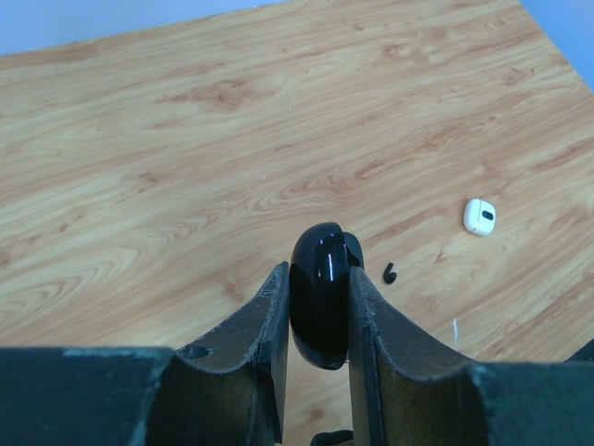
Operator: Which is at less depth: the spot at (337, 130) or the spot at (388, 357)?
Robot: spot at (388, 357)
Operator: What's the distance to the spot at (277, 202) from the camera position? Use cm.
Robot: 54.4
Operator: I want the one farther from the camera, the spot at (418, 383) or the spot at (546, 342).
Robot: spot at (546, 342)
